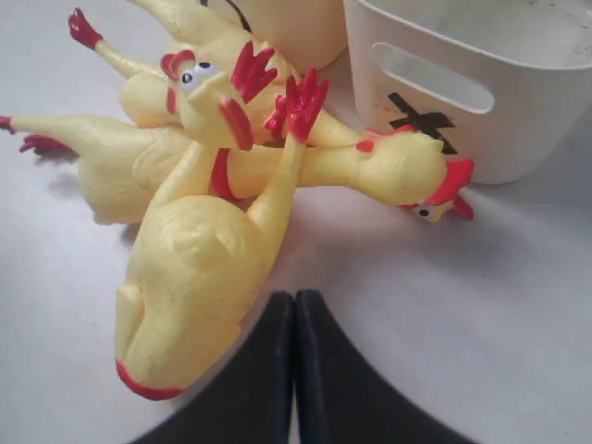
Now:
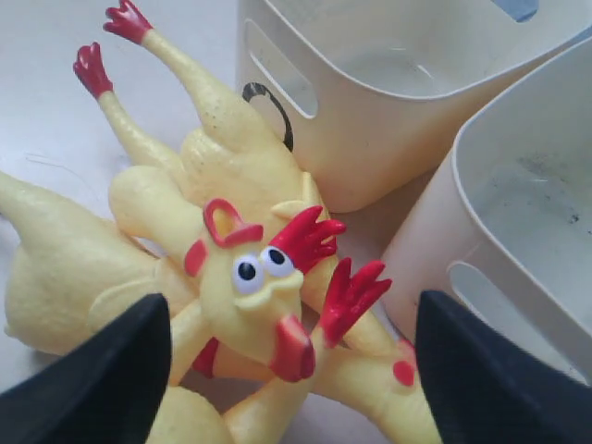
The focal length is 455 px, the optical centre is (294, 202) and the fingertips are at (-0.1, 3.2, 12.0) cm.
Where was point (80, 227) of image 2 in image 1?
[107, 126]
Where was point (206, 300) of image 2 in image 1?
[182, 117]
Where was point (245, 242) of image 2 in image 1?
[182, 64]
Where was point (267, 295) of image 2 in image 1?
[203, 87]
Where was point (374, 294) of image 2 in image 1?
[320, 95]
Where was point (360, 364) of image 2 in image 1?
[331, 153]
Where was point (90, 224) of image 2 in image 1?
[114, 124]
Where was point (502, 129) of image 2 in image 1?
out of view
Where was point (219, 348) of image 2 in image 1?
[228, 167]
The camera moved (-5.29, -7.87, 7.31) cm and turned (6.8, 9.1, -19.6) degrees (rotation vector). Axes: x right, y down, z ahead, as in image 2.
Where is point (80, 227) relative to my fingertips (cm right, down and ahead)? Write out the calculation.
In image 1: (107, 126)
Lens distortion: small
Without the rotation = (107, 126) rotated by (-6.8, -9.1, 19.6) degrees = (53, 102)
Shift in y = 102 - 227 = -125 px
Pixels from centre = 102 - 202 = -100 px
Depth = (focal length · move down - pixels from centre · move ahead) / shift = (455 · (-7.87) - (-100) · 7.31) / (-125) = (-3580.85 - (-731)) / (-125) = -2849.85 / (-125) = 22.8 cm
Right of the camera = (x - centre x) · depth / focal length = (80 - 294) · 22.8 / 455 = -10.7 cm
Down from the camera = (y - centre y) · depth / focal length = (227 - 202) · 22.8 / 455 = 1.3 cm
Offset = (right, down, depth) - fingertips = (-10.7, 1.3, 22.8) - (-0.1, 3.2, 12.0) = (-10.6, -1.9, 10.8) cm
Between the fingers? no
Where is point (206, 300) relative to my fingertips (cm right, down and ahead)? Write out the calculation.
In image 1: (182, 117)
Lens distortion: small
Without the rotation = (182, 117) rotated by (-6.8, -9.1, 19.6) degrees = (134, 122)
Shift in y = 122 - 300 = -178 px
Pixels from centre = 122 - 202 = -80 px
Depth = (focal length · move down - pixels from centre · move ahead) / shift = (455 · (-7.87) - (-80) · 7.31) / (-178) = (-3580.85 - (-584.8)) / (-178) = -2996.05 / (-178) = 16.8 cm
Right of the camera = (x - centre x) · depth / focal length = (206 - 294) · 16.8 / 455 = -3.2 cm
Down from the camera = (y - centre y) · depth / focal length = (300 - 202) · 16.8 / 455 = 3.6 cm
Offset = (right, down, depth) - fingertips = (-3.2, 3.6, 16.8) - (-0.1, 3.2, 12.0) = (-3.1, 0.4, 4.8) cm
Between the fingers? no
